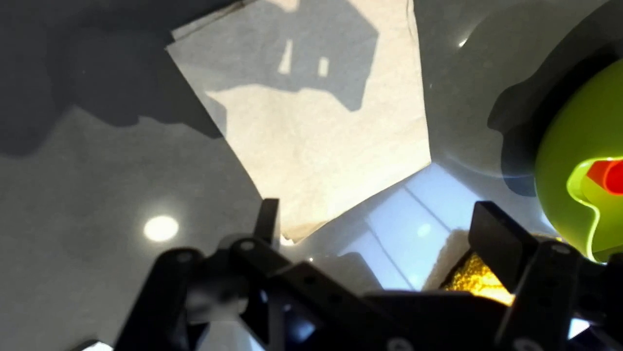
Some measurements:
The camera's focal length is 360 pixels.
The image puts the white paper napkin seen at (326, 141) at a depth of 24.1 centimetres.
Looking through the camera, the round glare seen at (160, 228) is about 22.9 centimetres away.
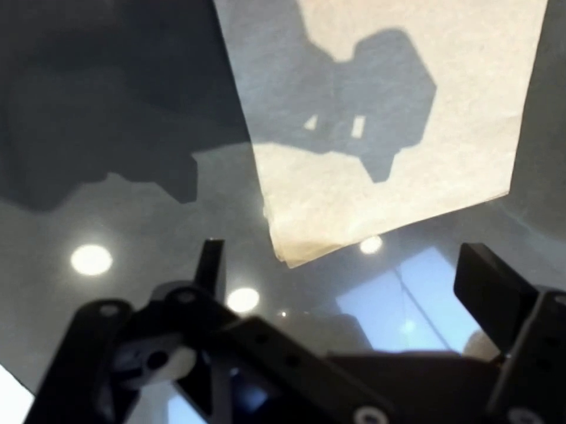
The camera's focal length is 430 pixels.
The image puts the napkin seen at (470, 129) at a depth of 21.4 centimetres.
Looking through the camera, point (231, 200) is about 20.1 centimetres away.
